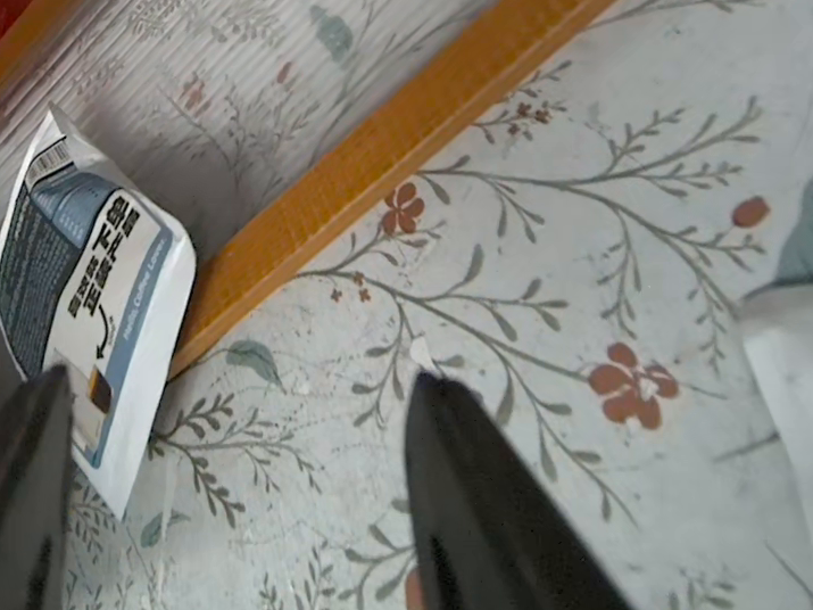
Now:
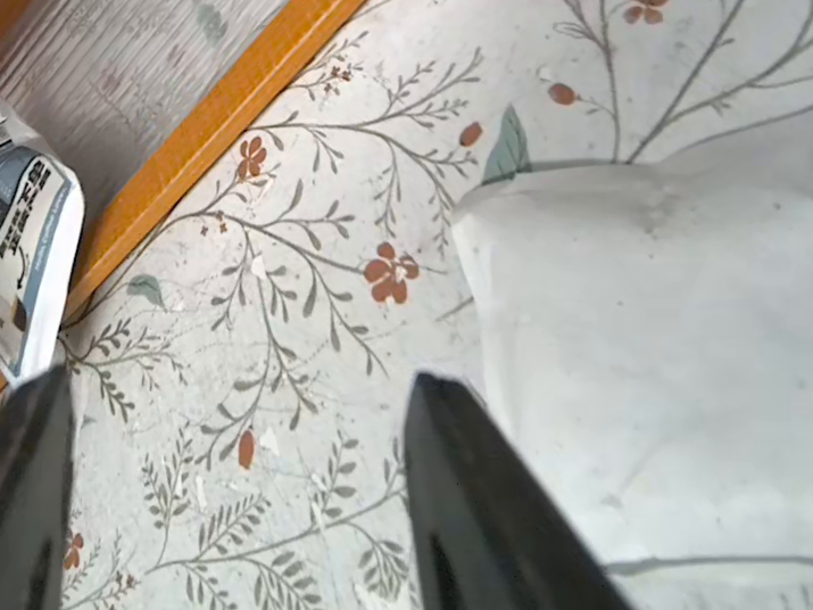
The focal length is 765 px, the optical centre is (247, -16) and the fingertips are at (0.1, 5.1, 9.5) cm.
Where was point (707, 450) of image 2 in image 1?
out of view
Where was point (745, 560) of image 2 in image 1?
out of view
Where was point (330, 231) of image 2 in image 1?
[530, 318]
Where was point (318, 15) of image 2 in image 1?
[527, 43]
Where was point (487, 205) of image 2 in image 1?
[802, 317]
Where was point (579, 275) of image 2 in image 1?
out of view
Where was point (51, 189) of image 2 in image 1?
[143, 237]
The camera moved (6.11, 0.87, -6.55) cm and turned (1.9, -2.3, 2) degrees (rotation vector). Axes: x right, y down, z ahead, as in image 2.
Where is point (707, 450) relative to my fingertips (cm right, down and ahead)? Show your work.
Same point in image 1: out of view, so can't triangulate
Depth ~ 17.7 cm
Right of the camera ~ 10.7 cm
Down from the camera ~ 10.1 cm
Offset = (right, down, depth) - fingertips = (10.7, 10.1, 17.7) - (0.1, 5.1, 9.5) = (10.6, 5.0, 8.2) cm
Would the fingertips close on that exact spot? no
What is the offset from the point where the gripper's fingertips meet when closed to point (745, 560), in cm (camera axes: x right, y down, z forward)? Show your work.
Same point in image 1: out of view, so can't triangulate
Depth ~ 16.8 cm
Right of the camera ~ 11.0 cm
Down from the camera ~ 11.8 cm
Offset = (right, down, depth) - fingertips = (11.0, 11.8, 16.8) - (0.1, 5.1, 9.5) = (10.9, 6.7, 7.3) cm
Would the fingertips close on that exact spot? no
